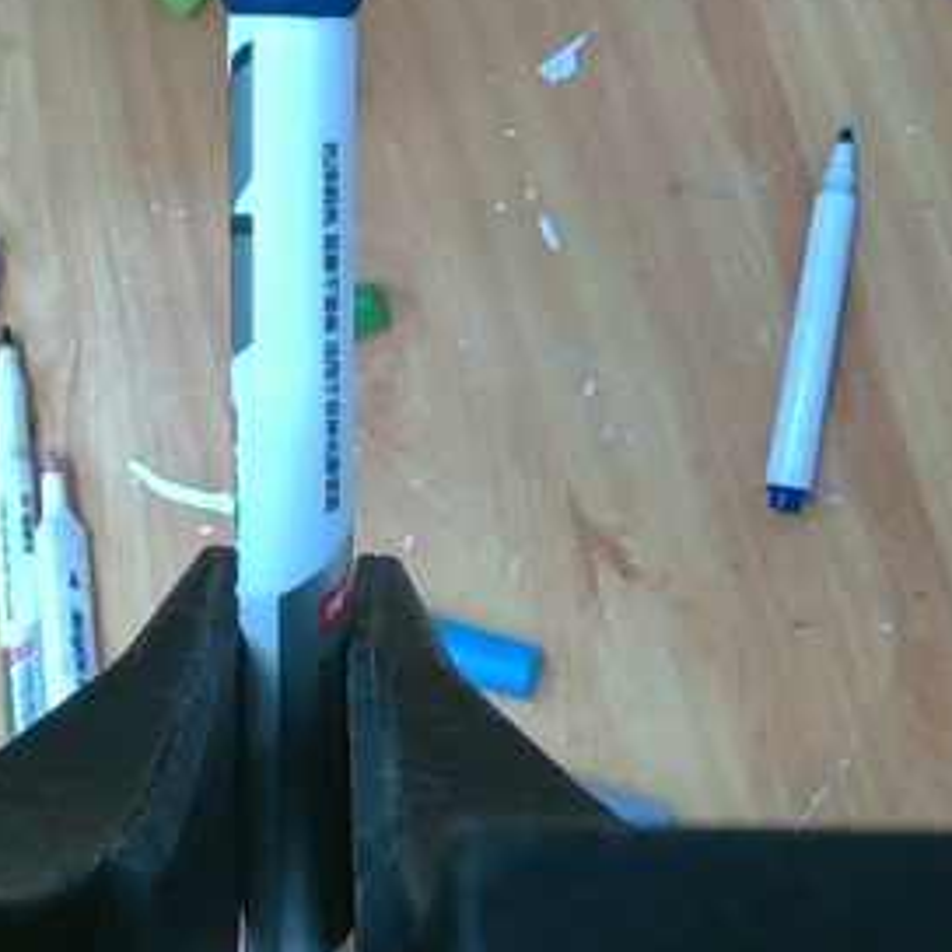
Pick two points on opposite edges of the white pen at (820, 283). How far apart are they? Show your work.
Real size ≈ 8.7 cm
Opposite edges: (785, 510), (846, 127)
Apparent size = √((846 - 785)² + (510 - 127)²) = 388 px
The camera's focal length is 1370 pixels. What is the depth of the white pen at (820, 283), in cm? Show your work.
Distance from the camera = focal length × real size / apparent size = 1370 × 8.7 / 388 = 30.7 cm
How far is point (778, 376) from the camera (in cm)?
30.6
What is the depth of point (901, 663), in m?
0.292
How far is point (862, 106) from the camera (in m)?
0.309
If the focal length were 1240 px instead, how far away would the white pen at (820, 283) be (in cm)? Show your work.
Distance from the camera = focal length × real size / apparent size = 1240 × 8.7 / 388 = 27.8 cm
